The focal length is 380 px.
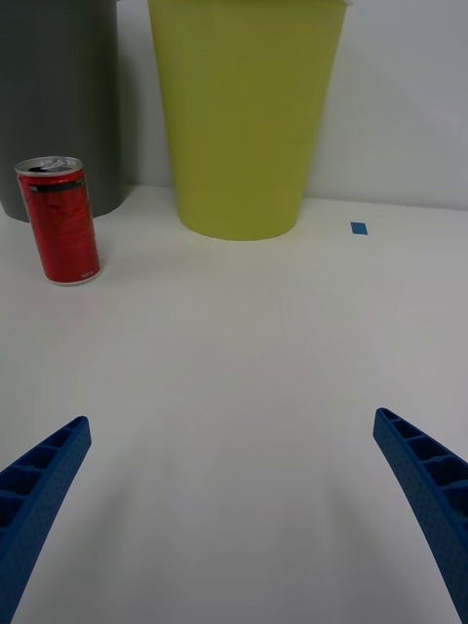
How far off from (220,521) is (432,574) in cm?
10.1

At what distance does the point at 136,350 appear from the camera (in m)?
0.290

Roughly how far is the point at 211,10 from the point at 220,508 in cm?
36.8

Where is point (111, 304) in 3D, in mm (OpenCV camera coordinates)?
(-107, -7, 337)

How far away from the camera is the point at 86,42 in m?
0.383

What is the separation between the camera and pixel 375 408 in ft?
0.835

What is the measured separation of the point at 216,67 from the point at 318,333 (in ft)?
0.827

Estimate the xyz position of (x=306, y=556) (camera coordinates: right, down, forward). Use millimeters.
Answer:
(35, 116, 180)

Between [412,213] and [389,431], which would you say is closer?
[389,431]

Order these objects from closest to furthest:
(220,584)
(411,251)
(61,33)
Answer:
(220,584) < (61,33) < (411,251)

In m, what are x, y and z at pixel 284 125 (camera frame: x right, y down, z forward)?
(0.051, -0.185, 0.376)

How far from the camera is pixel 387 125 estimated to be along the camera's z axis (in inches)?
20.39

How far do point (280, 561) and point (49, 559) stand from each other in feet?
0.350

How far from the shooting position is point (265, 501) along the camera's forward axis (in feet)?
0.656

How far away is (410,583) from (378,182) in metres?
0.522

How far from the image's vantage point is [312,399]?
10.18 inches

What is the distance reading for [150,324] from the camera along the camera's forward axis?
1.039 feet

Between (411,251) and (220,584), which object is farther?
(411,251)

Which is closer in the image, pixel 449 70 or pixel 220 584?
pixel 220 584

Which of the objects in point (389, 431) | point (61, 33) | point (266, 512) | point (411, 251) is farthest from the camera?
point (411, 251)

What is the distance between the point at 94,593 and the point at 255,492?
0.086 metres

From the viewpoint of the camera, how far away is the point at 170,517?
19.2 cm

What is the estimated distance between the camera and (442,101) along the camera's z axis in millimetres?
494
